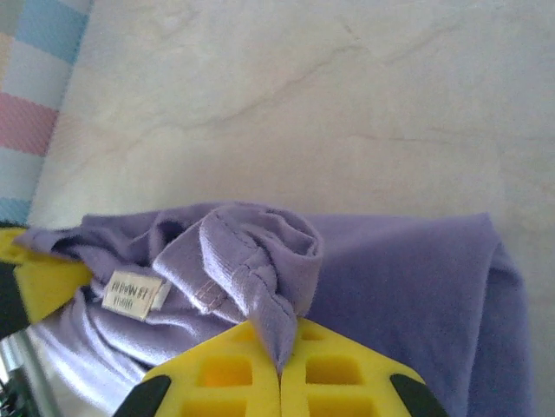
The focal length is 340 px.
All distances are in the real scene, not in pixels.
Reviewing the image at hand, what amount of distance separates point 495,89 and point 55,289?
0.255m

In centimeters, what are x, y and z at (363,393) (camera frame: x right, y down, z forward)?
(1.6, 3.2, 5.8)

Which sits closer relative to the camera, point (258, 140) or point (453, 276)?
point (453, 276)

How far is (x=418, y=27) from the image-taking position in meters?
0.189

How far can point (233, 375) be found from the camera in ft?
0.238

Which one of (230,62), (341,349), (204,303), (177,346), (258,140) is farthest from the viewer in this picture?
(230,62)

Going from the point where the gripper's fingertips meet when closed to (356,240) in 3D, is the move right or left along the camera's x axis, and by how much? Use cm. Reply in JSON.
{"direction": "right", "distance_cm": 4.0}

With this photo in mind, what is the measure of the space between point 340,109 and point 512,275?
0.130 meters

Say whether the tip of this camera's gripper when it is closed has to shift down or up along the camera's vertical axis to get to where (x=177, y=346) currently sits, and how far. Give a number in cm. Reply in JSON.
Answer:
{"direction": "down", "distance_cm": 2.1}

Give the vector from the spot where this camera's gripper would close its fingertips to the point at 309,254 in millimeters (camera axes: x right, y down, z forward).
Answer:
(8, -23, 0)

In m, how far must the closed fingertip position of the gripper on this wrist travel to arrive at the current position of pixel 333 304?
0.077

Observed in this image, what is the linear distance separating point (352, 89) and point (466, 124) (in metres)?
0.072

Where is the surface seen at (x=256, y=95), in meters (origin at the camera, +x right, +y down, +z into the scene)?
(-0.013, -0.089, 0.266)

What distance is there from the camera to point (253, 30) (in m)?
0.280

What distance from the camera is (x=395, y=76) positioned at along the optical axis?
0.636 ft

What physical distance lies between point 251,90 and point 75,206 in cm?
32.7

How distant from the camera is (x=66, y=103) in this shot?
21.65 inches

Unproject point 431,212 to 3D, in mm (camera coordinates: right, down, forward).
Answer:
(79, 1, 169)

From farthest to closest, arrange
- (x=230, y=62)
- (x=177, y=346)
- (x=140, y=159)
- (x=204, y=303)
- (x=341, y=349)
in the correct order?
(x=140, y=159) → (x=230, y=62) → (x=177, y=346) → (x=204, y=303) → (x=341, y=349)

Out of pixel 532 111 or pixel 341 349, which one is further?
pixel 532 111

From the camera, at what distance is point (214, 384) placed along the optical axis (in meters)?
0.073

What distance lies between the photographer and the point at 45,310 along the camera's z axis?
19.2cm

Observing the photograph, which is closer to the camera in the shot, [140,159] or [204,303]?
[204,303]

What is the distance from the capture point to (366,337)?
0.511 feet

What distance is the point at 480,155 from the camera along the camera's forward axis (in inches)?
6.28

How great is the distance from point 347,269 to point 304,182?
74 mm

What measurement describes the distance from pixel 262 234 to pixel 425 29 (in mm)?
165
